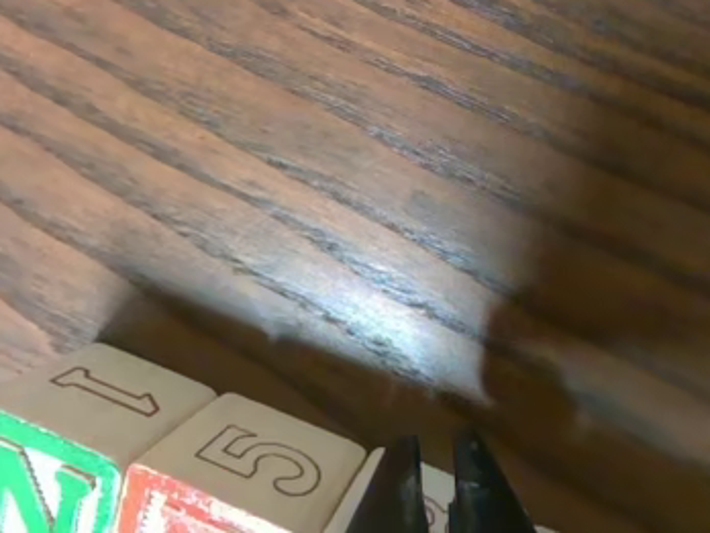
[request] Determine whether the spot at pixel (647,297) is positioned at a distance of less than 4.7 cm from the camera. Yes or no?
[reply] no
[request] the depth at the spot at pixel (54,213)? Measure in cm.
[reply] 13.6 cm
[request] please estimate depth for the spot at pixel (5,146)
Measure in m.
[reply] 0.136 m
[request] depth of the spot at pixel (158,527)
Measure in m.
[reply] 0.104 m
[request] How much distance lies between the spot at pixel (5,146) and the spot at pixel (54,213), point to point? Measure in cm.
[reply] 1.7 cm
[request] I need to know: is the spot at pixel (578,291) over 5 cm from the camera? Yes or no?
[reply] yes
